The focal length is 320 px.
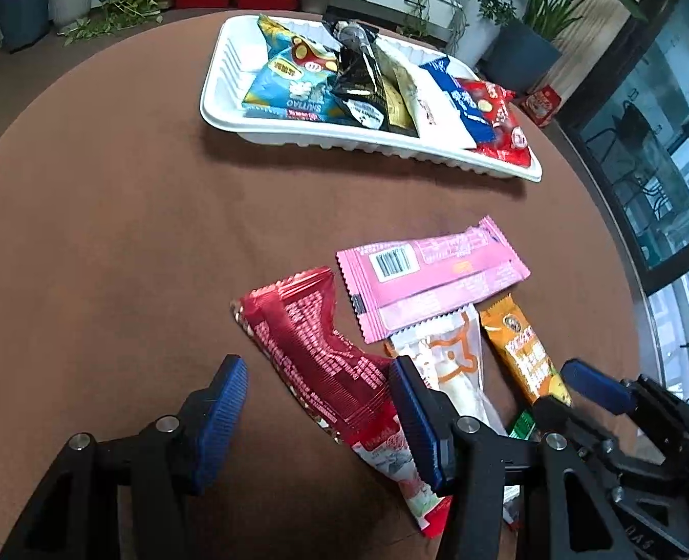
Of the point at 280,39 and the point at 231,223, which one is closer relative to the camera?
the point at 231,223

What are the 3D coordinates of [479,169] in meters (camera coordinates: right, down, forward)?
(0.114, -0.091, 0.236)

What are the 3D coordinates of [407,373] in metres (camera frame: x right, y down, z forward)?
(0.022, 0.032, 0.103)

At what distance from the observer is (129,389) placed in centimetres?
10.5

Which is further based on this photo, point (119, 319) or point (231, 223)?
point (231, 223)

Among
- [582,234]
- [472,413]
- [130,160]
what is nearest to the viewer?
[472,413]

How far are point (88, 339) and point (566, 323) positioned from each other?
1.014 ft

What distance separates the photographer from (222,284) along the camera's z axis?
139 mm

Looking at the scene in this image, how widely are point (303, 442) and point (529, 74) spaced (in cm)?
259.7

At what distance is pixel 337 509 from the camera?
0.362 feet

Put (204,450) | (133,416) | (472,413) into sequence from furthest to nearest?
1. (472,413)
2. (133,416)
3. (204,450)

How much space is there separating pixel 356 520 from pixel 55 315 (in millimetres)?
169

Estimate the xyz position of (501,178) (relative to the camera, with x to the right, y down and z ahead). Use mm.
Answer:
(148, -93, 258)

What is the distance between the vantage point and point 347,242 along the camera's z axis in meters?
0.170

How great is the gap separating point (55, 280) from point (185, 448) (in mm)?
121

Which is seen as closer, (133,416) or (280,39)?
(133,416)

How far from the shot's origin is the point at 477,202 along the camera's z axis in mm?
226

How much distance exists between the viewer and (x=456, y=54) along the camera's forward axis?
66.43 inches

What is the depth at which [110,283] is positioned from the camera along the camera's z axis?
0.120 meters

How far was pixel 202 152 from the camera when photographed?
6.64 inches

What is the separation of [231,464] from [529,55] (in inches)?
99.64

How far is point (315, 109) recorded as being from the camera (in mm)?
202

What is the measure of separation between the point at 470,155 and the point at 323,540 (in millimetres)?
241
